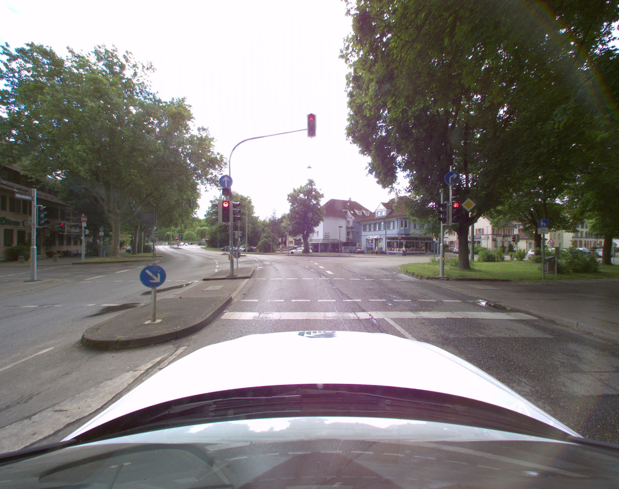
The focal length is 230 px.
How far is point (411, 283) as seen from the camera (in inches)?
372

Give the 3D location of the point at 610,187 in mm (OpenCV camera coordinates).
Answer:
(16887, -3110, 13189)

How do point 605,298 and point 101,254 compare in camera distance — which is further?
point 101,254

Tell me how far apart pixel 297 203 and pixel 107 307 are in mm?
30981

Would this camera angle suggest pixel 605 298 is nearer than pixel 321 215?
Yes

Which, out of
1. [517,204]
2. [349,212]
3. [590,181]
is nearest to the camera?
[590,181]

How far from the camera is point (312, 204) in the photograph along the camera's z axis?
113 ft

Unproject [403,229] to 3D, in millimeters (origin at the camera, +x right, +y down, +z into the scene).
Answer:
(16704, -2584, 43163)

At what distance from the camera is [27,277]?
1236cm

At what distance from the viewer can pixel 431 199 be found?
48.5 ft

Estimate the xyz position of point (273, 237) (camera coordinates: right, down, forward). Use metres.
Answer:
(-7.14, -0.96, 40.76)

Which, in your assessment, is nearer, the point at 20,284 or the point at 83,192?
the point at 20,284

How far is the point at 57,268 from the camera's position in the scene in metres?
16.6

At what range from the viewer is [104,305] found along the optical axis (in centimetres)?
599

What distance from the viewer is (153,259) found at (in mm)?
24469

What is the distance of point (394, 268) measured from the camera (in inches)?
652

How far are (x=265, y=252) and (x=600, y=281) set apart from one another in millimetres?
39995

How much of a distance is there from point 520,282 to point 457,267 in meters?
4.74

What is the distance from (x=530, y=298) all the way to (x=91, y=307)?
11898 mm

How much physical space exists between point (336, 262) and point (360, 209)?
47418 millimetres

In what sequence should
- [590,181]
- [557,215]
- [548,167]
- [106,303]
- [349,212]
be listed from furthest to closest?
[349,212]
[557,215]
[590,181]
[548,167]
[106,303]

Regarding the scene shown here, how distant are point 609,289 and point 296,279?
1162 centimetres

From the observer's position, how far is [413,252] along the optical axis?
43.8 m
